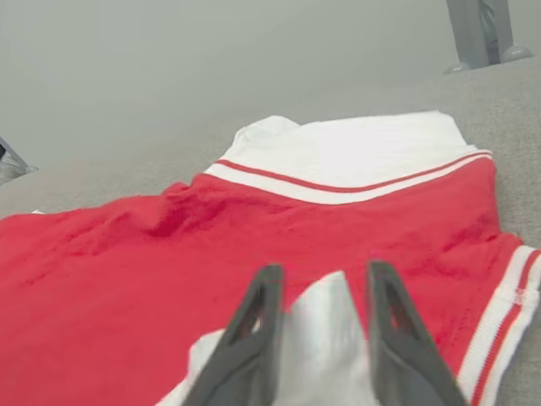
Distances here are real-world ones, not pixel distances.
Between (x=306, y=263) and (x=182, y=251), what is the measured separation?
8.9cm

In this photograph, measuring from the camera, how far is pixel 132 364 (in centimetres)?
21.0

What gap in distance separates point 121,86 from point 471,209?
0.781 metres

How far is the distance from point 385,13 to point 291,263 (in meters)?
0.483

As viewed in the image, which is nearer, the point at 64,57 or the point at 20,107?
the point at 64,57

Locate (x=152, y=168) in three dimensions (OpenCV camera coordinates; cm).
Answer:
(-10.0, -2.9, 41.0)

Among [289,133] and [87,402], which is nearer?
[87,402]

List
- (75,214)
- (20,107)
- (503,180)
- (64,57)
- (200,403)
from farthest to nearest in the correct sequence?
(20,107) > (64,57) > (75,214) > (503,180) > (200,403)

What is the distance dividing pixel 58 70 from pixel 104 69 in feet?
0.352

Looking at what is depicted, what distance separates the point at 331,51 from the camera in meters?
0.649

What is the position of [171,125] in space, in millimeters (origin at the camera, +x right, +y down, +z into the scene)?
(-175, -138, 862)

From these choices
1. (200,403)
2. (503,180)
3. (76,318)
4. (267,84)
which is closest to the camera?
(200,403)

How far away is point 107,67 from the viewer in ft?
2.731

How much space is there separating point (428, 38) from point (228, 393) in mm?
606

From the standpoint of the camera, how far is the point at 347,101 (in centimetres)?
35.7

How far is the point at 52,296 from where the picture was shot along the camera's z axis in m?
0.289

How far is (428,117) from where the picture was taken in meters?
0.239

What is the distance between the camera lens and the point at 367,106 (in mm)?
332

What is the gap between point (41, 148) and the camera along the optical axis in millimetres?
1069

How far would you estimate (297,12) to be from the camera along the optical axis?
633mm

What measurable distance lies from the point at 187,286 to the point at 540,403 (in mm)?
166

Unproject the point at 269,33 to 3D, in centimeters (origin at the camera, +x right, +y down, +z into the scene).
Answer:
(0.0, -23.8, 66.8)

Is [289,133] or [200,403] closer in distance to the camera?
[200,403]
